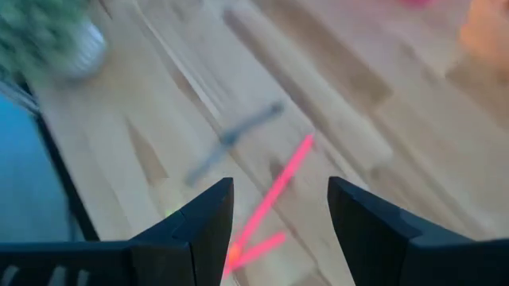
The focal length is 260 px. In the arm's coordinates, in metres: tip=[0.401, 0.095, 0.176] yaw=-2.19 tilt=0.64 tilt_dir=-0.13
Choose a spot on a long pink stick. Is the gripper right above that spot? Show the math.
Long pink stick: at (285, 175)
Where the gripper would land: (324, 192)
Gap right in the picture ≈ -0.043 m
Gap up in the picture ≈ 0.019 m
Picture right, in the arm's axes = (cos(yaw), sin(yaw)) = (cos(-2.19), sin(-2.19)) = (-0.580, -0.814)
Picture up, in the arm's axes = (-sin(yaw), cos(yaw)) = (0.814, -0.580)
Move = gap right * picture right + gap up * picture up = -0.043 * (-0.580, -0.814) + 0.019 * (0.814, -0.580) = (0.040, 0.024) m
Target = tip + move = (0.401, 0.095) + (0.040, 0.024) = (0.441, 0.119) m
Length of the move = sqrt(0.040^2 + 0.024^2) = 0.047 m
Lined up (within 0.02 m)? 0.047 >= 0.02, so no
